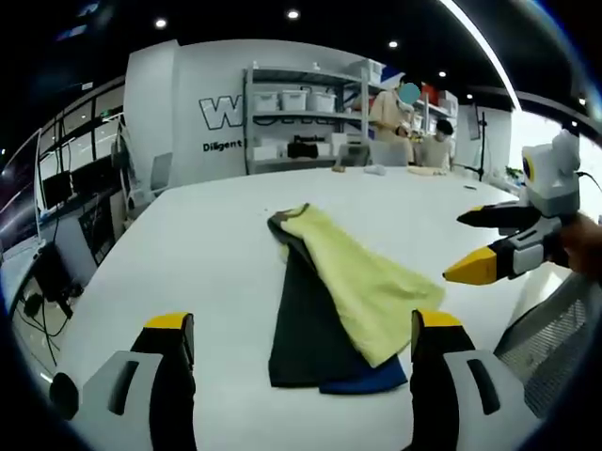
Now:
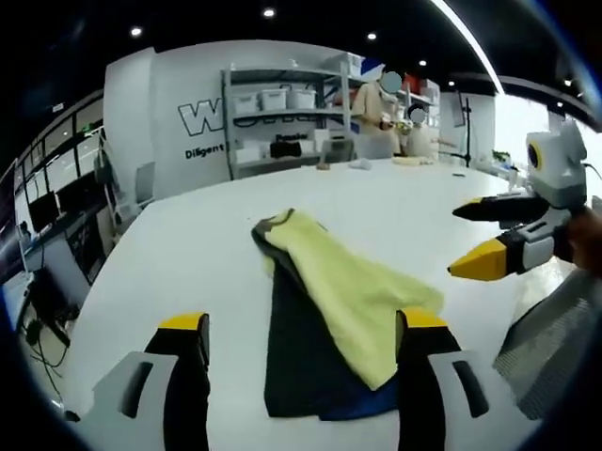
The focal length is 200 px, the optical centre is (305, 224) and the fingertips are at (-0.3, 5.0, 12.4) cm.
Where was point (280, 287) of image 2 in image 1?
[293, 271]
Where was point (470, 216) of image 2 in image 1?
[472, 222]
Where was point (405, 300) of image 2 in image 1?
[410, 292]
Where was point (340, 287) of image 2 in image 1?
[350, 276]
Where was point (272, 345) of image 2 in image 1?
[280, 320]
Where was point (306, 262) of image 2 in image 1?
[319, 251]
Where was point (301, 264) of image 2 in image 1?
[314, 252]
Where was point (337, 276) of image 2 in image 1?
[348, 266]
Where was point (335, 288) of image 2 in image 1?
[345, 276]
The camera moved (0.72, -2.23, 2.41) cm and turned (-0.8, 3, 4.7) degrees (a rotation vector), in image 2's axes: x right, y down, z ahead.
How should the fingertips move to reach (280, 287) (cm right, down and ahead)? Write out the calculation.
Same point in image 1: (293, 271)
Lens distortion: too large to triangulate
Depth ≈ 27.0 cm
Right of the camera ≈ -3.5 cm
Down from the camera ≈ 8.9 cm
From the fingertips = (right, down, depth) - fingertips = (-3.5, 8.9, 27.0) - (-0.3, 5.0, 12.4) = (-3.2, 3.9, 14.6) cm
If I closed now, would that point be between the fingertips? no
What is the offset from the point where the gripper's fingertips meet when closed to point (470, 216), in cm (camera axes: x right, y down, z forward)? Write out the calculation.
Same point in image 1: (472, 222)
Lens distortion: too large to triangulate
Depth ≈ 19.9 cm
Right of the camera ≈ 22.1 cm
Down from the camera ≈ -1.1 cm
From the fingertips = (right, down, depth) - fingertips = (22.1, -1.1, 19.9) - (-0.3, 5.0, 12.4) = (22.4, -6.1, 7.5) cm
If I closed now, would that point be between the fingertips? no
